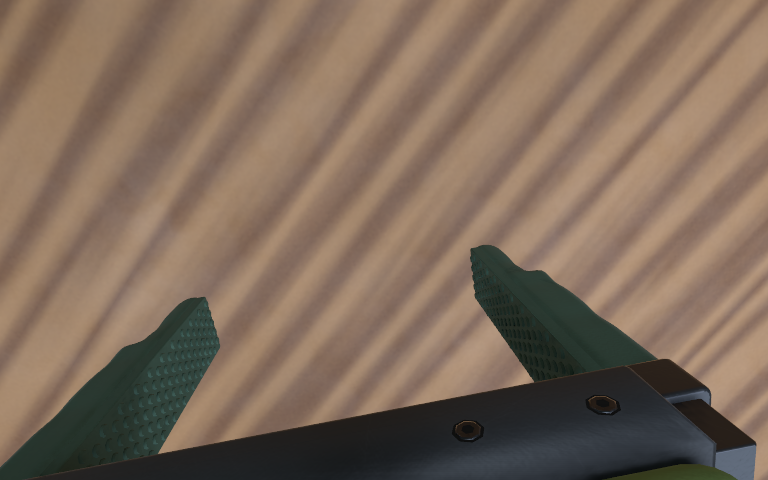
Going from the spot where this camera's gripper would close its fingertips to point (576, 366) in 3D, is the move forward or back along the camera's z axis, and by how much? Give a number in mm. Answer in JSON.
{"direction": "back", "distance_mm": 89}

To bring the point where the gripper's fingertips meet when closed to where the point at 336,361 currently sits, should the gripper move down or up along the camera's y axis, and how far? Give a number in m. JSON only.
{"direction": "down", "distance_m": 0.077}

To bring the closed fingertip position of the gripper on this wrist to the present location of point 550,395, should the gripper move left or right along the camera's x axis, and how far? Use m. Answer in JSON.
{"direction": "right", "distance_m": 0.043}

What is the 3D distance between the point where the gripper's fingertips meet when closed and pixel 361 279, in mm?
159

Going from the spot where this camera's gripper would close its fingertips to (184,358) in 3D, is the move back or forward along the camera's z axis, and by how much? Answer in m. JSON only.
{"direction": "back", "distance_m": 0.033}

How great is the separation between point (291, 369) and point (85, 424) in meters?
0.26

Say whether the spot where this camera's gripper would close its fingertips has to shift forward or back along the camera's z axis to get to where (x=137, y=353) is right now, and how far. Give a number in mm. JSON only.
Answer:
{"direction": "back", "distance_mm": 49}

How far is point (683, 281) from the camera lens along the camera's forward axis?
0.36 metres

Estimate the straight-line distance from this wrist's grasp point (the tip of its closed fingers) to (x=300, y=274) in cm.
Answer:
16.2

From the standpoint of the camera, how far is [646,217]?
0.35 metres

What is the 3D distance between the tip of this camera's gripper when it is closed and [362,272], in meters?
0.16

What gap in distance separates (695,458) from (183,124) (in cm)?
32.5

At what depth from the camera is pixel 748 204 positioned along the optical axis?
350mm

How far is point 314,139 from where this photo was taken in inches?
12.28

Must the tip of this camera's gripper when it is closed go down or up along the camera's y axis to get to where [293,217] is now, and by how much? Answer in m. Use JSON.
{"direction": "up", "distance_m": 0.041}

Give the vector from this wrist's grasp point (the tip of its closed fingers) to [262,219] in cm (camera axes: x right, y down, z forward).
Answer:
(-7.4, -4.0, 14.1)

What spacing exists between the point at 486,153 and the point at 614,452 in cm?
28.6

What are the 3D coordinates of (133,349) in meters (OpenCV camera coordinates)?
(-0.080, 0.035, 0.138)

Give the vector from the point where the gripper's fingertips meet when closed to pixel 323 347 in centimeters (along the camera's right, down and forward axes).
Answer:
(-3.3, 6.4, 17.2)

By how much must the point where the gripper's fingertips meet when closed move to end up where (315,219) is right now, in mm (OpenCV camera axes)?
(-35, -40, 144)
